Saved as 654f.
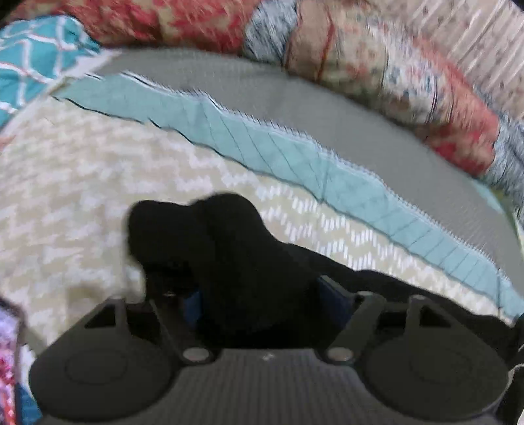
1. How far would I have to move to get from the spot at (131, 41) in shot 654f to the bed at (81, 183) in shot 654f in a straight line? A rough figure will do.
352 millimeters
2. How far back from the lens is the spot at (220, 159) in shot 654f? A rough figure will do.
260 millimeters
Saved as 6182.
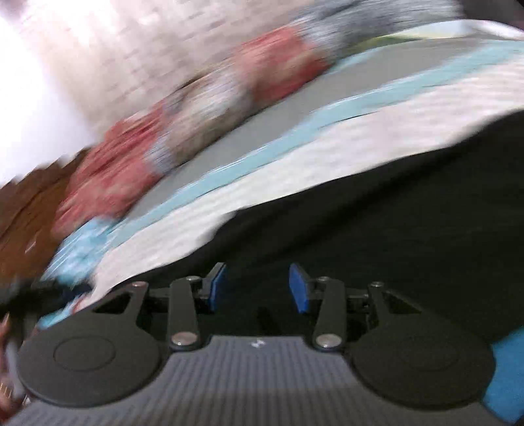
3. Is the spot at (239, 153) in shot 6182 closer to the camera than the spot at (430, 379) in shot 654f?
No
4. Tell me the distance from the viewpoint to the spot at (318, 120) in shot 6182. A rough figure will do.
431 millimeters
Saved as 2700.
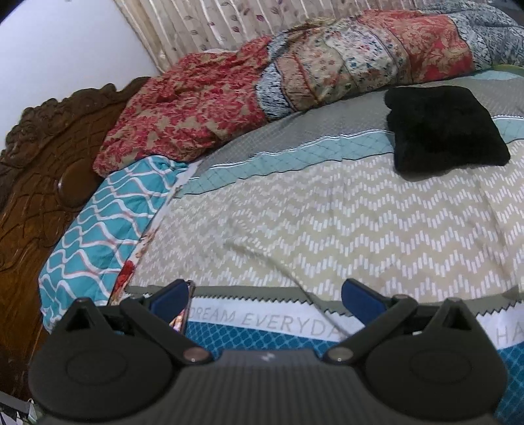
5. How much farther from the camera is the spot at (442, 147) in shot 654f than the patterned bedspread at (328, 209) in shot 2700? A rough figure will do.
98 millimeters
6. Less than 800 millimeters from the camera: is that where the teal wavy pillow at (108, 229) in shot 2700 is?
Yes
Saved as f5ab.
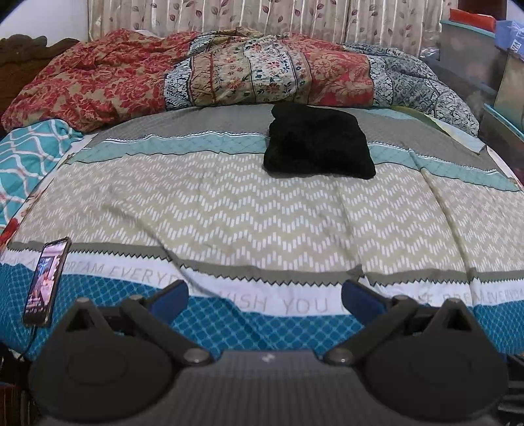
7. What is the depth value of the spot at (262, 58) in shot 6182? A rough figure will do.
593 millimeters
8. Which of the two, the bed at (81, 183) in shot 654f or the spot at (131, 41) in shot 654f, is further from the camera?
The spot at (131, 41) in shot 654f
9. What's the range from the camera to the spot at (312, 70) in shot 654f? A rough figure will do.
373 millimeters
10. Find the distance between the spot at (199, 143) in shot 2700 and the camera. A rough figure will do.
715 millimeters
